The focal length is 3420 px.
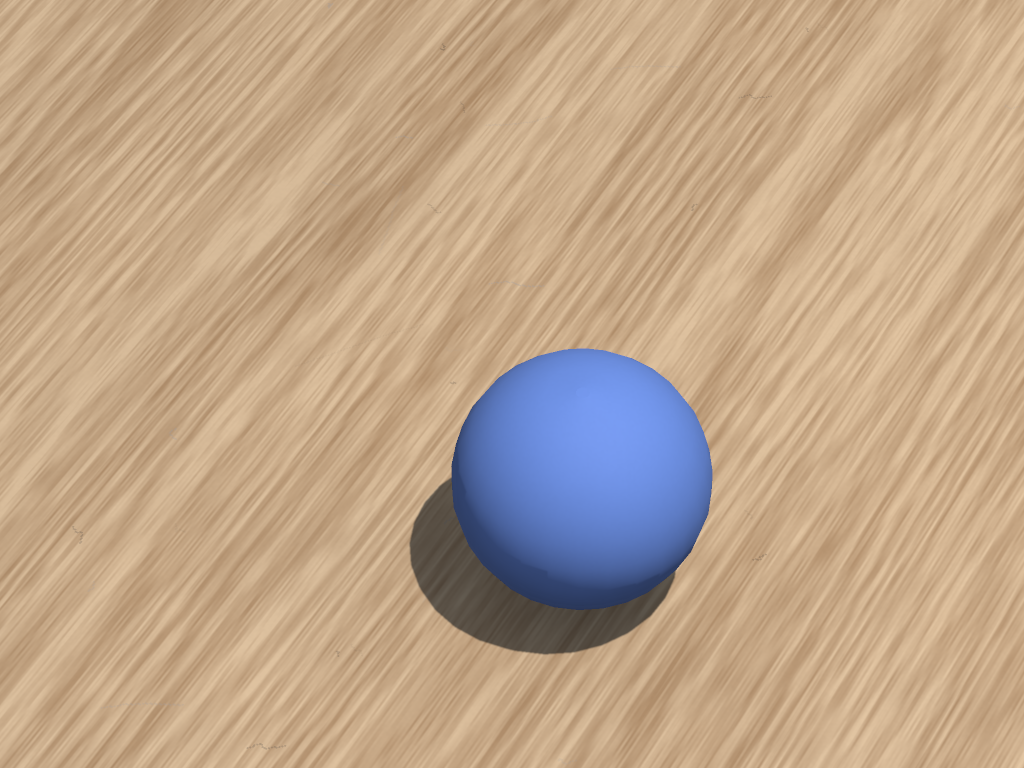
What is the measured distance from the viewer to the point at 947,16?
28.78 inches

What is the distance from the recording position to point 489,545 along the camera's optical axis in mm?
604

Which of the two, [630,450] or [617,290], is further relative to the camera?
[617,290]

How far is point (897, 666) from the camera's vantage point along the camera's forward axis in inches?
24.31

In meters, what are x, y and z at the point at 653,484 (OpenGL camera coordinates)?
(0.025, -0.018, -0.596)

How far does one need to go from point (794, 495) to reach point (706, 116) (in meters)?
0.103

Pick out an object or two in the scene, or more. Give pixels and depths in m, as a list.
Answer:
- ball (581, 479): 0.593 m

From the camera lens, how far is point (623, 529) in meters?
0.595

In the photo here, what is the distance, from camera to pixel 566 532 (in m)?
0.595

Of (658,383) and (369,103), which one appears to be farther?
(369,103)

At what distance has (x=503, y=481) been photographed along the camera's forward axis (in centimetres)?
59.7

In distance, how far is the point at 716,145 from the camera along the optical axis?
0.706 m

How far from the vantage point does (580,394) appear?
0.598m

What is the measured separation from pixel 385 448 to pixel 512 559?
0.059 metres

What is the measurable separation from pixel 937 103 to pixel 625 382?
0.143m

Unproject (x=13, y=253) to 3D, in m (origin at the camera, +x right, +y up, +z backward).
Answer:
(-0.100, 0.026, -0.687)

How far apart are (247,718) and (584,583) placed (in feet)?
0.215

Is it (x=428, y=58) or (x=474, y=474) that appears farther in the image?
(x=428, y=58)
